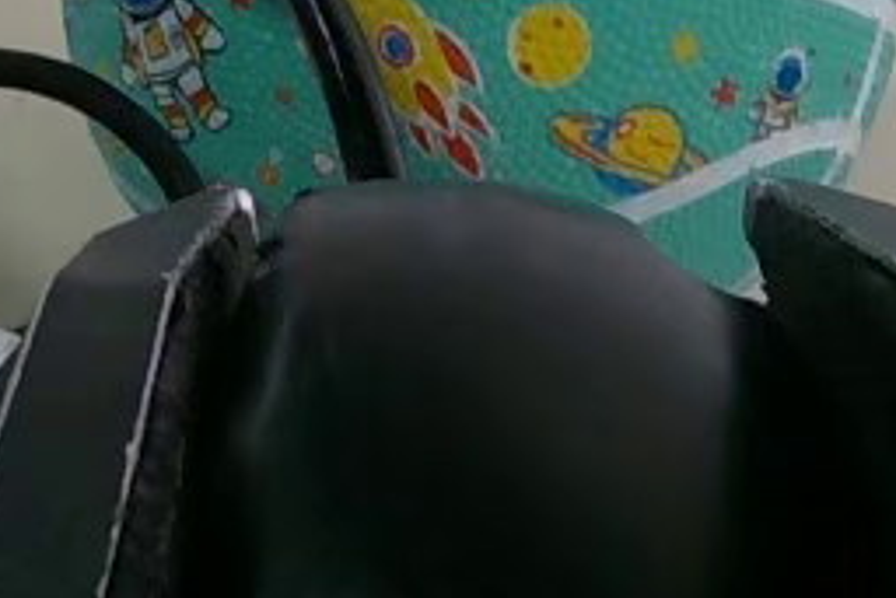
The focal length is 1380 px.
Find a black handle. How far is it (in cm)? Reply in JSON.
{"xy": [505, 578], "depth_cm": 6.7}
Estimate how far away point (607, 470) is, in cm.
7.1
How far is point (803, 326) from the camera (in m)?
0.08
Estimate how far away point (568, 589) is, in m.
0.07
